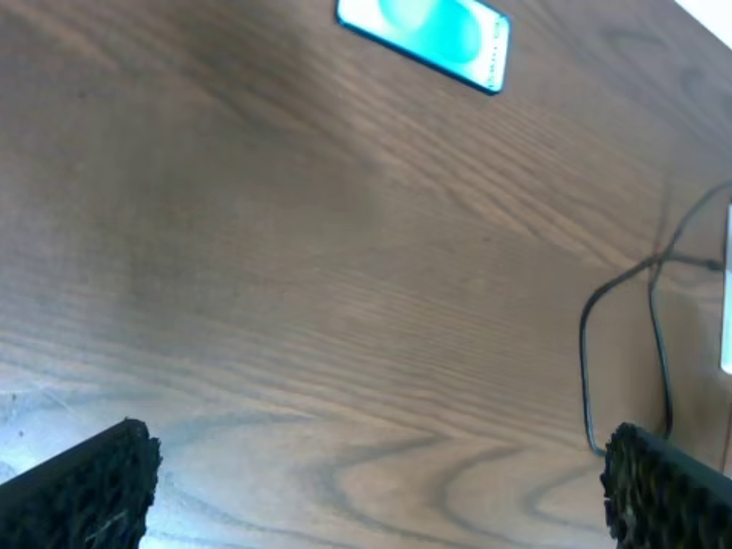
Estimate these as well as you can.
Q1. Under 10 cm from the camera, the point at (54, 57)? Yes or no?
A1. No.

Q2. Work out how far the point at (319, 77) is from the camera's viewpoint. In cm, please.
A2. Maybe 35.2 cm.

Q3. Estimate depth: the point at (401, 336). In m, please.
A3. Somewhere near 0.369 m.

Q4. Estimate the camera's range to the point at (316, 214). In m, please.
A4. Depth: 0.345 m.

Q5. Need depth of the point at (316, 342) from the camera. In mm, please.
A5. Roughly 339 mm.

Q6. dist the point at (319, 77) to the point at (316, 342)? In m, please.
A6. About 0.187 m.

